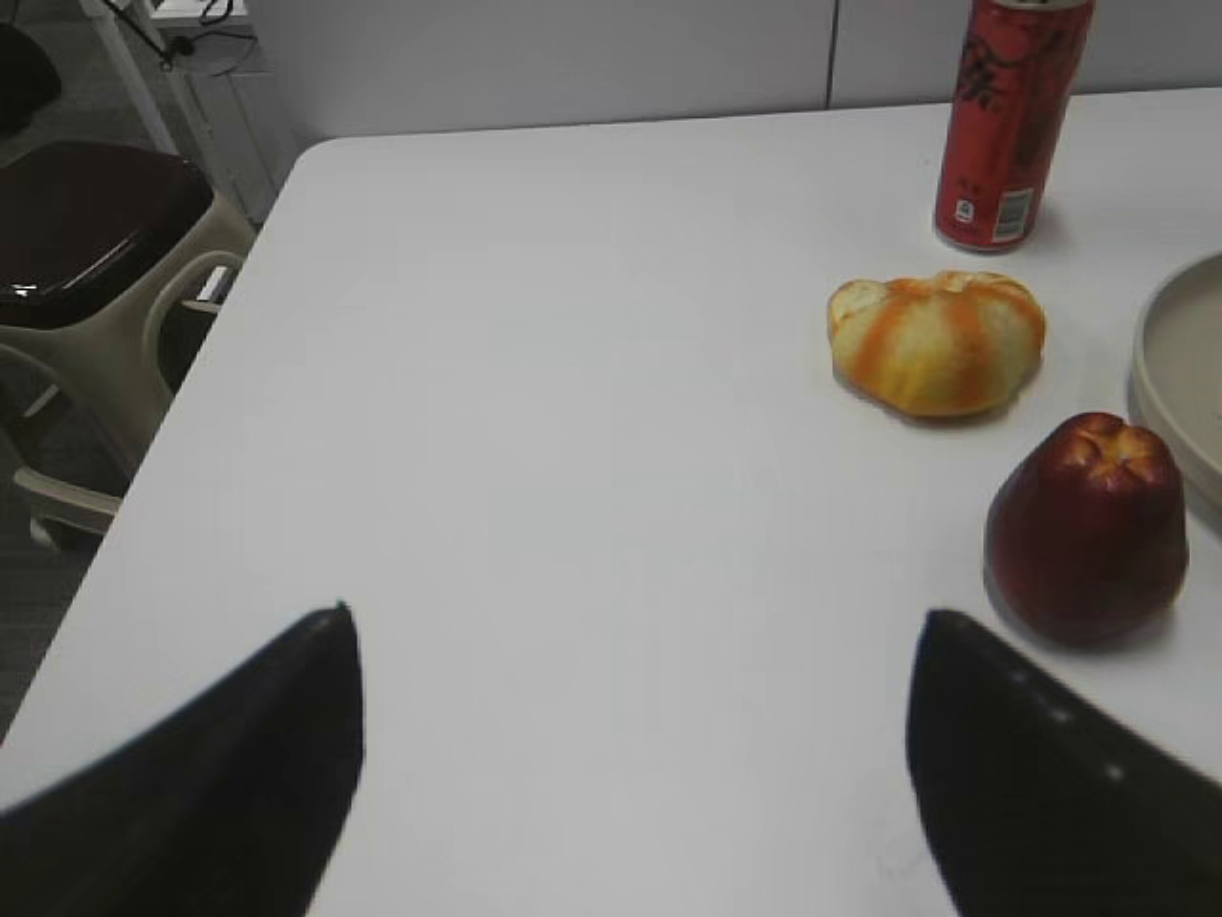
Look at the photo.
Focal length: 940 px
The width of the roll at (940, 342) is 0.098 m.
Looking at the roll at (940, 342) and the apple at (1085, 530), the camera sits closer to the apple.
